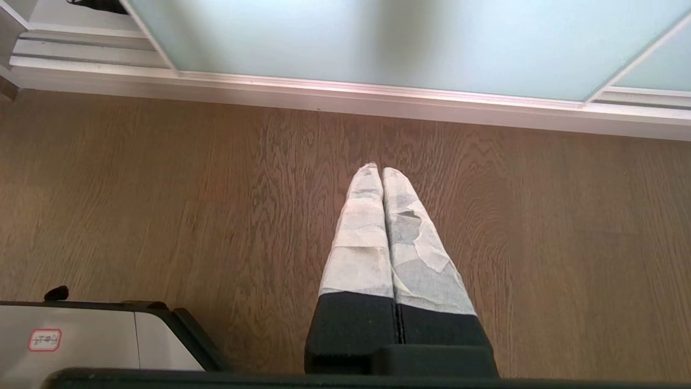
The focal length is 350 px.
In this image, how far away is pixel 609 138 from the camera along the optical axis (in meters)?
0.738

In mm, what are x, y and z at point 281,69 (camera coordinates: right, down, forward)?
(-129, -243, 672)

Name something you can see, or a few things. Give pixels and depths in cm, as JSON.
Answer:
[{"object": "wood floor", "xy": [161, 215], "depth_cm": 67.8}, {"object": "rail", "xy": [378, 100], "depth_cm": 70.6}]

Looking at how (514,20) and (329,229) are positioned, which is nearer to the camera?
(514,20)

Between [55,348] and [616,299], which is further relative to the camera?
[616,299]

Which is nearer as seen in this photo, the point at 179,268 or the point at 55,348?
the point at 55,348

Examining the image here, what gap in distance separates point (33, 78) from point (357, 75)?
68.0 cm

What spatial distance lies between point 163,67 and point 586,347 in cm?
97.4

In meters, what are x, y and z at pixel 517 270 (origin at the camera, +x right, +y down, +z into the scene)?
(0.326, 0.145, 0.663)

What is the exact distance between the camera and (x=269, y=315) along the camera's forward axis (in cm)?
63.0

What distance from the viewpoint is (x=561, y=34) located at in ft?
1.676

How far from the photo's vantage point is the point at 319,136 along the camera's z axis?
0.730 metres

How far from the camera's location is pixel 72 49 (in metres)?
0.705

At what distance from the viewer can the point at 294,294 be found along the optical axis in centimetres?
64.1

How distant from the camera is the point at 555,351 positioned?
62.4cm

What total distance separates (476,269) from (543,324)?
15.3cm

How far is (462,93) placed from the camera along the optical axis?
0.669m

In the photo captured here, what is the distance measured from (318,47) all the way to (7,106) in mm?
696
